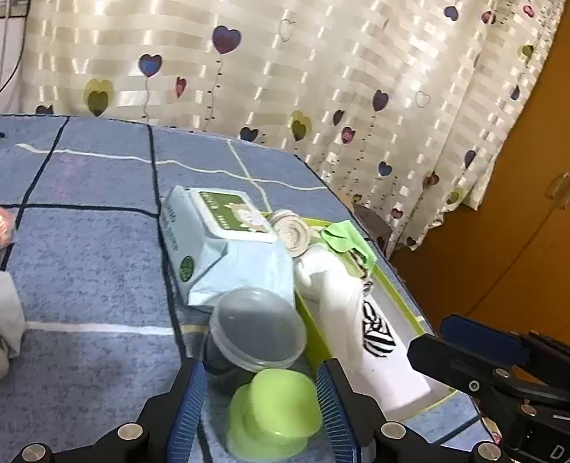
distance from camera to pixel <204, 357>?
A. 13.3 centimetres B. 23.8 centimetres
B. 23.8 centimetres
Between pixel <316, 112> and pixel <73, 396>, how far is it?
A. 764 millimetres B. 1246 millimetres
A. 764 millimetres
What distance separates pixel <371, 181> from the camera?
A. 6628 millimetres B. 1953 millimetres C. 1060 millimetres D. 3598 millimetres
C. 1060 millimetres
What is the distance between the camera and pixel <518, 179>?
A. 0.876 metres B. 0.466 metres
A. 0.876 metres
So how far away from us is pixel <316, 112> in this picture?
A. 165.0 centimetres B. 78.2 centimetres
B. 78.2 centimetres
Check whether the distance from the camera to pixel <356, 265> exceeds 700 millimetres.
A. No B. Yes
A. No
